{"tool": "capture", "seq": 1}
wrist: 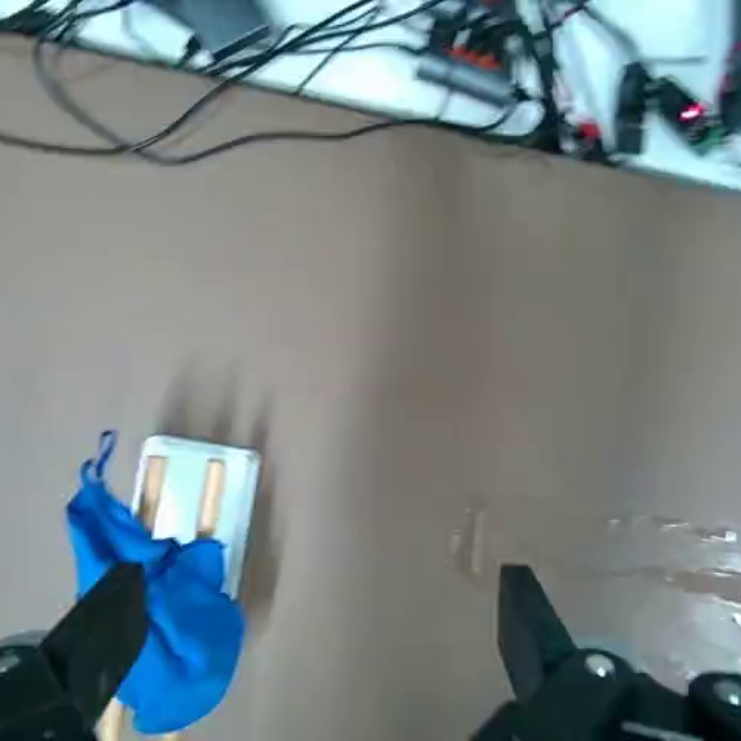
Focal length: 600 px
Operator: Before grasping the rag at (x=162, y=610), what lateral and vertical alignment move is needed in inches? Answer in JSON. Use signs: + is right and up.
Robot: {"right_in": -5.1, "up_in": -5.4}
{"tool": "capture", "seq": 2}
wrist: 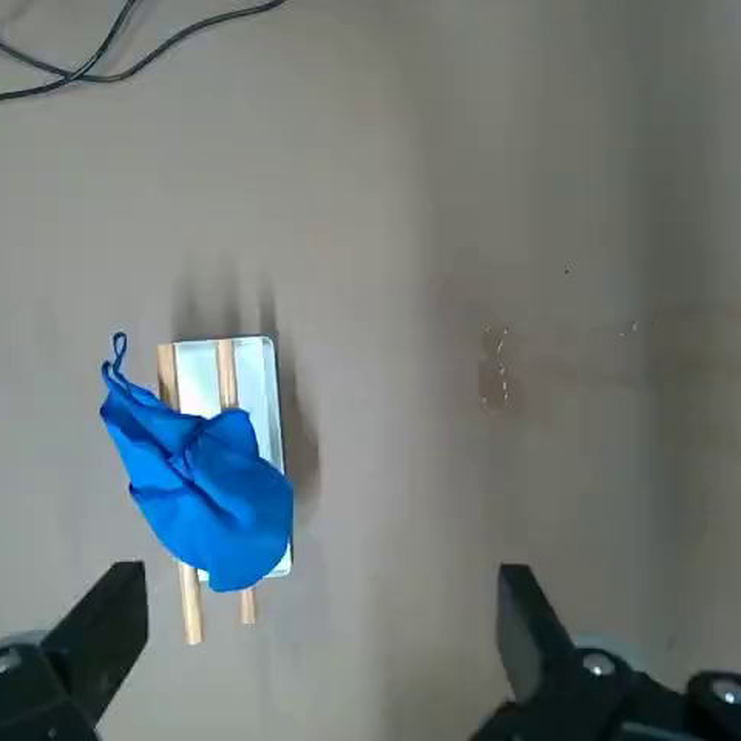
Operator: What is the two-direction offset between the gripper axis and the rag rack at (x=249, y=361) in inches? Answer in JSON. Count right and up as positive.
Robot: {"right_in": -4.1, "up_in": 0.5}
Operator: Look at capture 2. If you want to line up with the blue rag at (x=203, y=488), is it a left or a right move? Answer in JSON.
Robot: {"result": "left"}
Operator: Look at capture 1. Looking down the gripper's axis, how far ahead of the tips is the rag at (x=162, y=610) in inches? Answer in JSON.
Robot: {"result_in": 9.1}
